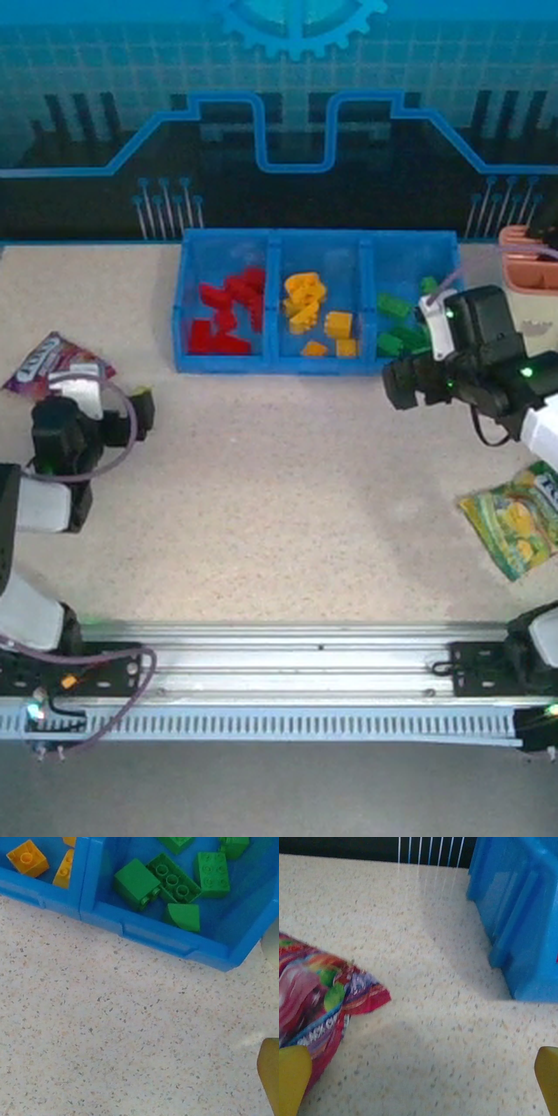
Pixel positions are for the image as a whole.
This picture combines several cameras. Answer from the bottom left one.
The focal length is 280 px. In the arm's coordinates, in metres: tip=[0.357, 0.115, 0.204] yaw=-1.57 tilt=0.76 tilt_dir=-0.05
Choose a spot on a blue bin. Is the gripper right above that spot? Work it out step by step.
Blue bin: pixel (27, 889)
Where the gripper would land: (108, 1042)
Error right in the picture ~ -0.075 m
Error up in the picture ~ 0.136 m
Picture right, in the arm's axes = (cos(yaw), sin(yaw)) = (cos(-1.57), sin(-1.57)) = (0.001, -1.000)
Picture up, in the arm's axes = (-sin(yaw), cos(yaw)) = (1.000, 0.001)
Move = error right * picture right + error up * picture up = -0.075 * (0.001, -1.000) + 0.136 * (1.000, 0.001) = (0.136, 0.075) m
Target = tip + move = (0.357, 0.115) + (0.136, 0.075) = (0.493, 0.190) m
Length of the move = sqrt(0.136**2 + 0.075**2) = 0.155 m
Lined up (within 0.02 m)? 0.155 >= 0.02, so no
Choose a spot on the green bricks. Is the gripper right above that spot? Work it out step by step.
Green bricks: pixel (171, 874)
Where the gripper would land: (108, 1042)
Error right in the picture ~ 0.070 m
Error up in the picture ~ 0.177 m
Picture right, in the arm's axes = (cos(yaw), sin(yaw)) = (cos(-1.57), sin(-1.57)) = (0.001, -1.000)
Picture up, in the arm's axes = (-sin(yaw), cos(yaw)) = (1.000, 0.001)
Move = error right * picture right + error up * picture up = 0.070 * (0.001, -1.000) + 0.177 * (1.000, 0.001) = (0.177, -0.070) m
Target = tip + move = (0.357, 0.115) + (0.177, -0.070) = (0.534, 0.045) m
Length of the move = sqrt(0.177**2 + (-0.070)**2) = 0.190 m
Lined up (within 0.02 m)? 0.190 >= 0.02, so no
